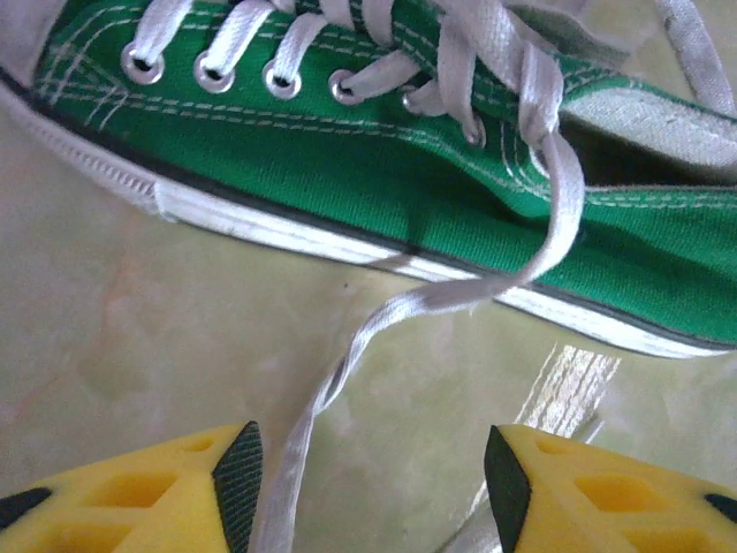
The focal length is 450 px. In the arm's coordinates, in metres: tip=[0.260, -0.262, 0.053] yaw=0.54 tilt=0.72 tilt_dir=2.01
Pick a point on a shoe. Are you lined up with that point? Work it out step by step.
Shoe: at (377, 137)
Where the gripper would land, going straight down: (362, 404)
Gap right in the picture ≈ 0.000 m
Gap up in the picture ≈ 0.066 m
Picture right, in the arm's axes = (cos(yaw), sin(yaw)) = (cos(0.54), sin(0.54)) = (0.858, 0.514)
Picture up, in the arm's axes = (-sin(yaw), cos(yaw)) = (-0.514, 0.858)
Move = gap right × picture right + gap up × picture up = 0.000 × (0.858, 0.514) + 0.066 × (-0.514, 0.858) = (-0.034, 0.057) m
Target = tip + move = (0.260, -0.262) + (-0.034, 0.057) = (0.226, -0.205) m
Length of the move = √((-0.034)² + 0.057²) = 0.066 m
Lined up (within 0.02 m)? 0.066 ≥ 0.02, so no
